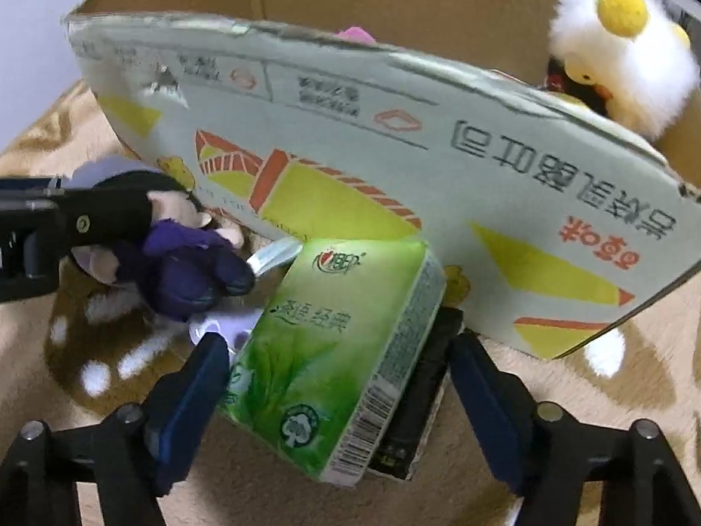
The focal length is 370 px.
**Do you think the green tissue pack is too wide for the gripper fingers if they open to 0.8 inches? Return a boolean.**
true

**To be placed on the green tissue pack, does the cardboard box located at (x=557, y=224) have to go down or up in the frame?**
down

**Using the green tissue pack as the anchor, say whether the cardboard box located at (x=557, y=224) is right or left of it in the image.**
right

